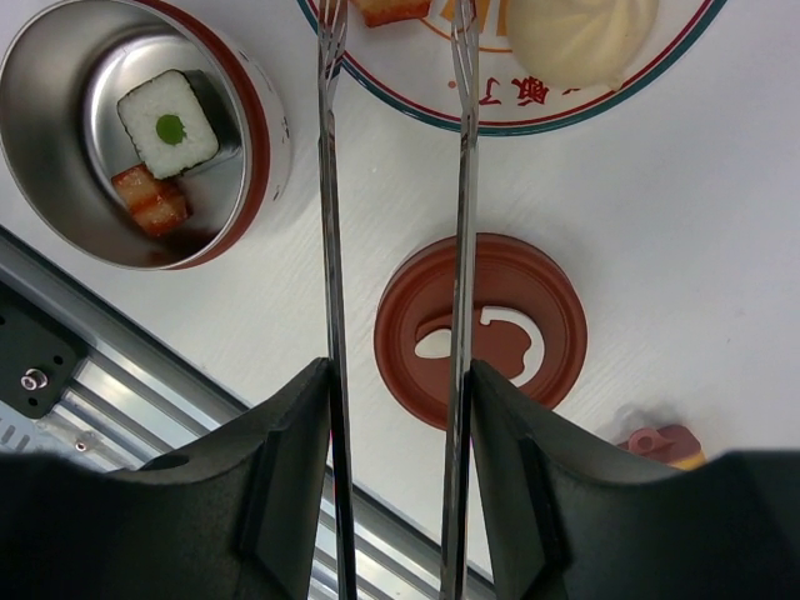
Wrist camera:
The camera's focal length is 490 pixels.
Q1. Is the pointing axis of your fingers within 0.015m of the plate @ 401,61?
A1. No

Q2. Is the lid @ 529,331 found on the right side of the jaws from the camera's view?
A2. Yes

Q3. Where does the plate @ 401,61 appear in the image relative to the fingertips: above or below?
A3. In the image, the plate @ 401,61 is above the fingertips.

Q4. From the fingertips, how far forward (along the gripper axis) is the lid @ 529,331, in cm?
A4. 7.4cm in the pointing direction.

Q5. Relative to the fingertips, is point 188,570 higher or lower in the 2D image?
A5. In the 2D image, point 188,570 appears lower than the fingertips.

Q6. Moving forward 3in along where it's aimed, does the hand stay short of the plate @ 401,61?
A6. Yes

